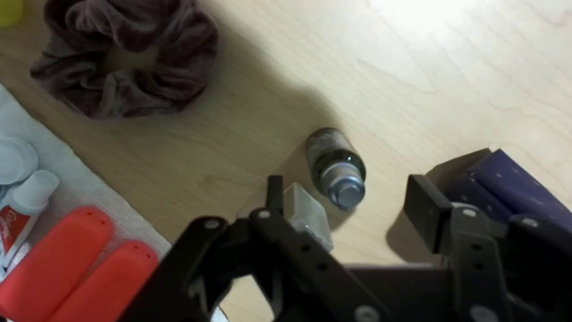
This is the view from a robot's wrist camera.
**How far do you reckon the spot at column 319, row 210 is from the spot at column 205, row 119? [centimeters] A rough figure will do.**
Approx. 10 centimeters.

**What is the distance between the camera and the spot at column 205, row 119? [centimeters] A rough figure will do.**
Approx. 22 centimeters.

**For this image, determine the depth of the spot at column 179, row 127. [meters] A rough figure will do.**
Approx. 0.22 meters.

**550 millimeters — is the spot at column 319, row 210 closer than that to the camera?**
Yes.

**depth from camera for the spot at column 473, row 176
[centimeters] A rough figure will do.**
Approx. 20 centimeters.

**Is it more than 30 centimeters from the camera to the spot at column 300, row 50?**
No.

